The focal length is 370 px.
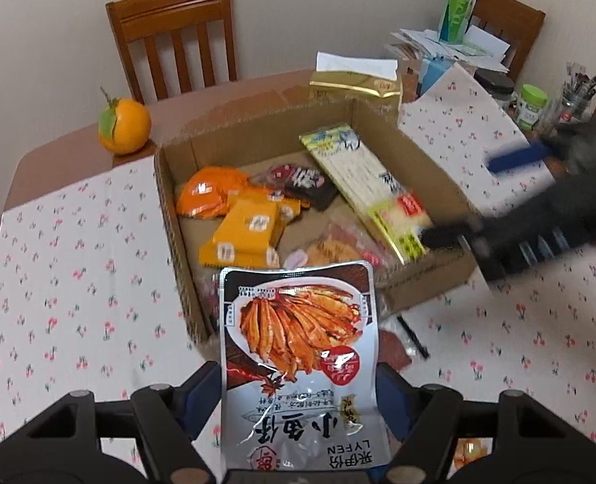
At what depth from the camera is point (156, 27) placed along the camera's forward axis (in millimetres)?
946

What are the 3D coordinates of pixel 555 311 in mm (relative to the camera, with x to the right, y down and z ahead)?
(273, 66, 315)

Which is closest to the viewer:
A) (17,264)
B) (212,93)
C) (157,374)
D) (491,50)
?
(157,374)

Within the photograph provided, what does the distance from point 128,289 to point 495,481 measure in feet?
1.17

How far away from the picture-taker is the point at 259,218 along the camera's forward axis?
32.5 cm

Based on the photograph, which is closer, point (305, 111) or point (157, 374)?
point (157, 374)

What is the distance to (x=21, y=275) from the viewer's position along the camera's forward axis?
352mm

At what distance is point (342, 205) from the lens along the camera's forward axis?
1.263ft

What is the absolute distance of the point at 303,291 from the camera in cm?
17.2

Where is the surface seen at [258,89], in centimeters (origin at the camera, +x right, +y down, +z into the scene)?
(-6.7, -26.9, 60.6)

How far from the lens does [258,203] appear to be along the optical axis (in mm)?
341

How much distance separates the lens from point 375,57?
1382mm

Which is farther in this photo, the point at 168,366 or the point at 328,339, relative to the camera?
the point at 168,366

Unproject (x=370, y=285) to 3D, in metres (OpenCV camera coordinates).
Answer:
(0.034, 0.020, 0.171)

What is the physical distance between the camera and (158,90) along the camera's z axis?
1.09 meters

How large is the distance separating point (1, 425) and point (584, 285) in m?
0.65

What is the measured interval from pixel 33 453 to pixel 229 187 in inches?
13.30

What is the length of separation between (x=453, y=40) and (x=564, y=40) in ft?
1.40

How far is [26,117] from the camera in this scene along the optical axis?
3.262 ft

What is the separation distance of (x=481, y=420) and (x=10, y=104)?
1458mm

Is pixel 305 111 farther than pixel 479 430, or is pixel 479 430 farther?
pixel 305 111

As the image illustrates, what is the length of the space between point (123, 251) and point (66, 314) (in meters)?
0.09

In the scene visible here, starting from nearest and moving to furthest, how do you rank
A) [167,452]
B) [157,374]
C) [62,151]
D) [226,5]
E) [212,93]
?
[167,452] → [157,374] → [62,151] → [212,93] → [226,5]
